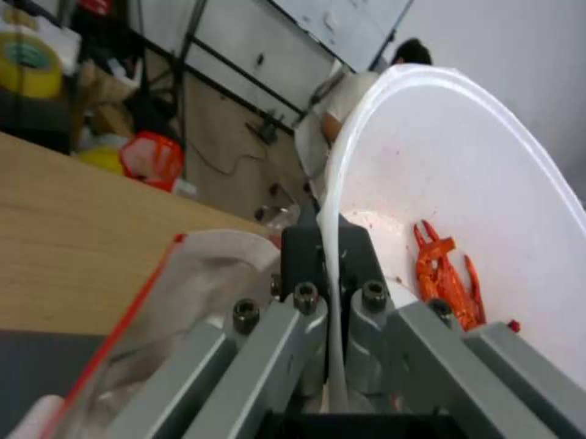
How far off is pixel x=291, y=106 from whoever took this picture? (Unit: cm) Approximately 308.7 centimeters
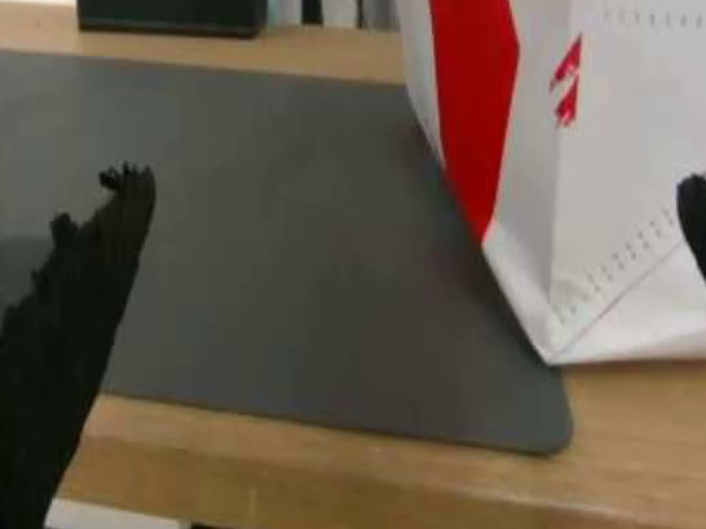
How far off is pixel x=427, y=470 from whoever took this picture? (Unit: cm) Approximately 19.0 centimeters
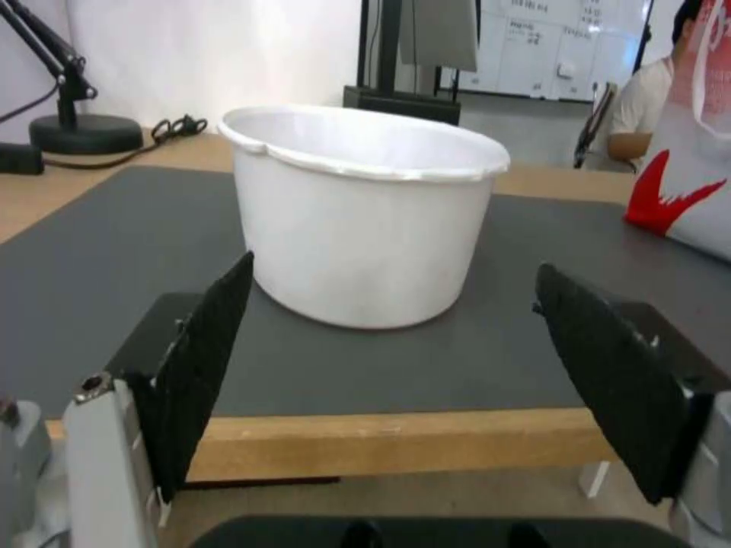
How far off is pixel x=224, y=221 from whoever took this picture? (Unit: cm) Approximately 38.4 centimeters
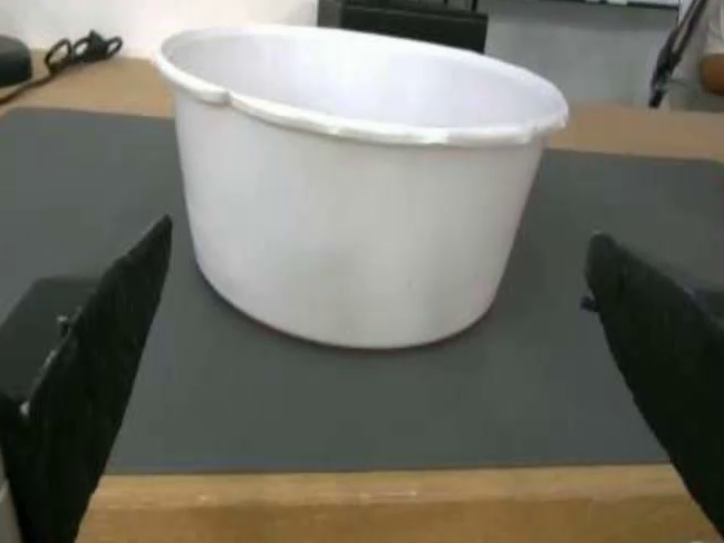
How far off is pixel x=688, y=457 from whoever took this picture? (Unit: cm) Approximately 9.5 centimeters
